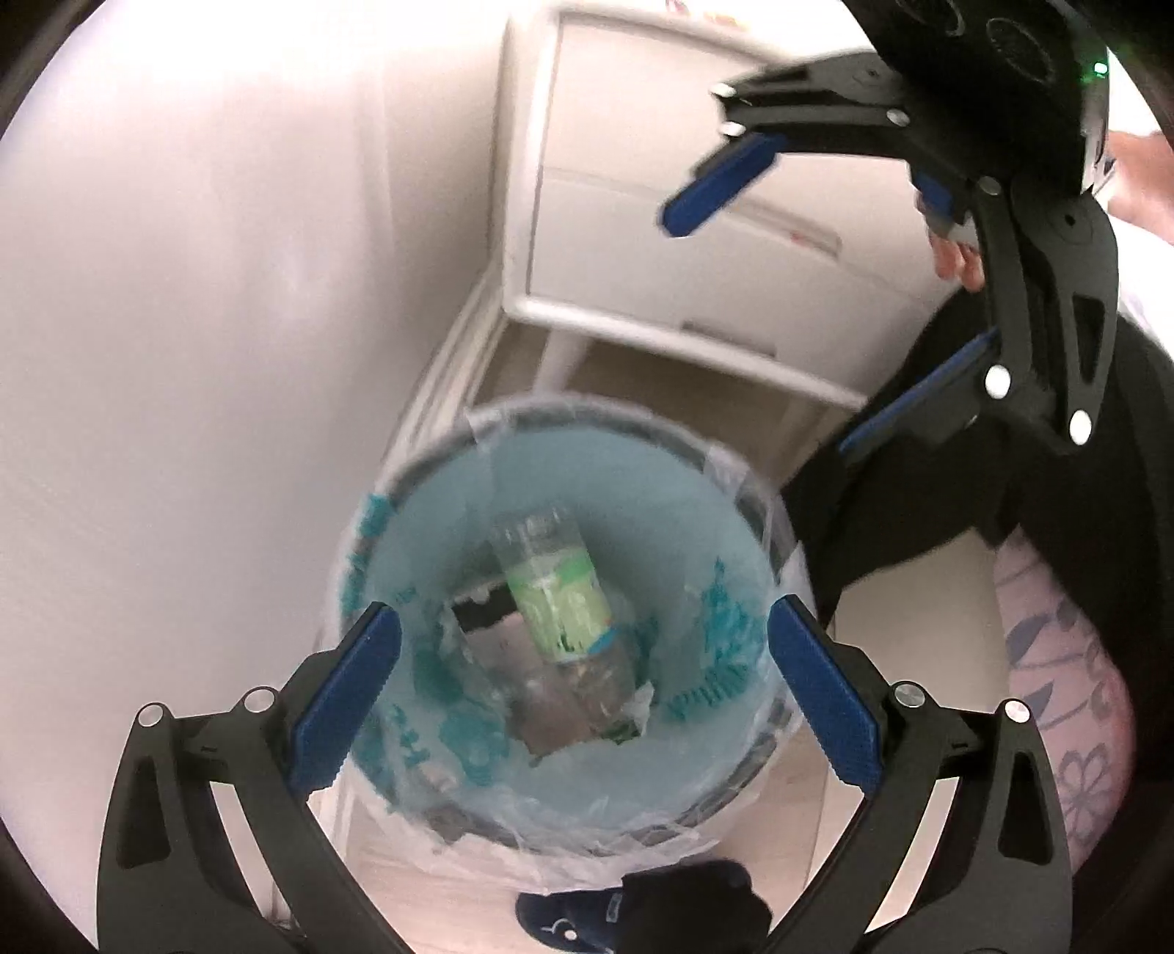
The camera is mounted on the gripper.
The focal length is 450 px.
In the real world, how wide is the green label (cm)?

It's about 5.9 cm across.

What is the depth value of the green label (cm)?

Looks like 31.0 cm.

